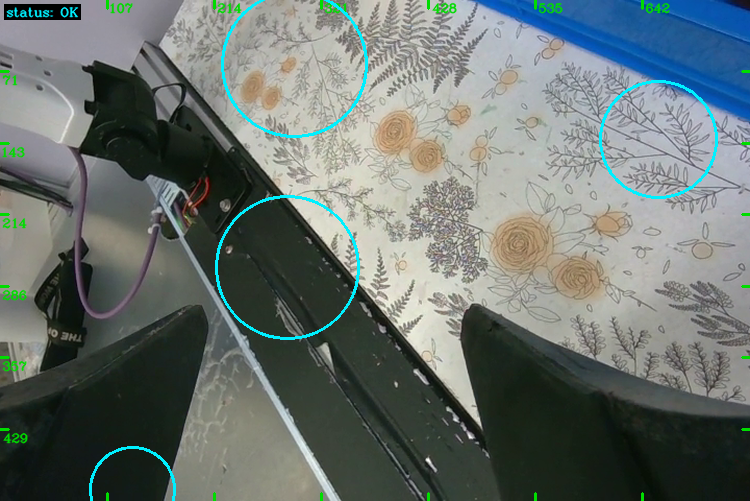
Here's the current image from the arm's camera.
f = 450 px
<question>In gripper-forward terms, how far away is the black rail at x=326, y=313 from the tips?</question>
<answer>132 millimetres</answer>
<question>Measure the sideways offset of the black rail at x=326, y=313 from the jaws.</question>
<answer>6 millimetres to the left</answer>
